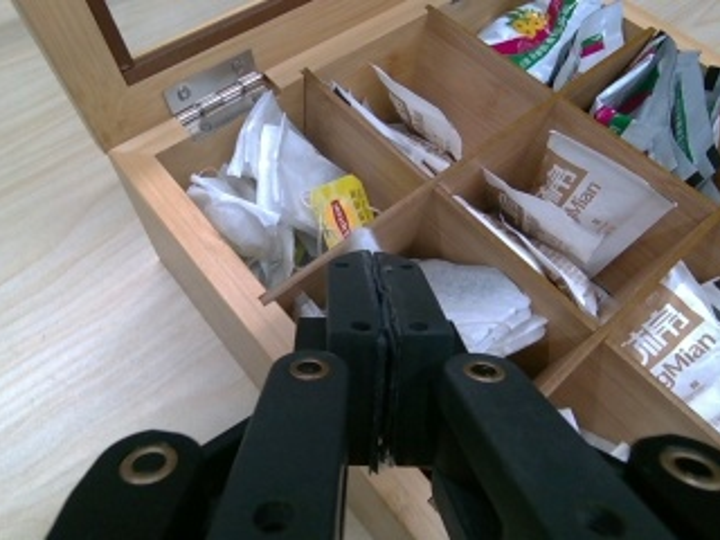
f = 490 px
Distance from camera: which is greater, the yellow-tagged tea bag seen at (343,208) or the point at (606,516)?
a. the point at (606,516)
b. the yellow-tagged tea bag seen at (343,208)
b. the yellow-tagged tea bag seen at (343,208)
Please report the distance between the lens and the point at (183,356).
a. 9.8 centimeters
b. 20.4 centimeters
b. 20.4 centimeters
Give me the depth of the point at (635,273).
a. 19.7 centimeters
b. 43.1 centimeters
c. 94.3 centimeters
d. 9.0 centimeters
a. 19.7 centimeters
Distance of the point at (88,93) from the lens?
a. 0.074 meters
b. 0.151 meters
b. 0.151 meters
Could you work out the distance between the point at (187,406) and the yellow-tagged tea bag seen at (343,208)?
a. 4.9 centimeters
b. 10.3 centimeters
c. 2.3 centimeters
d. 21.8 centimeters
b. 10.3 centimeters
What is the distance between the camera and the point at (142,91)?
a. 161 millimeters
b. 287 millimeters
a. 161 millimeters
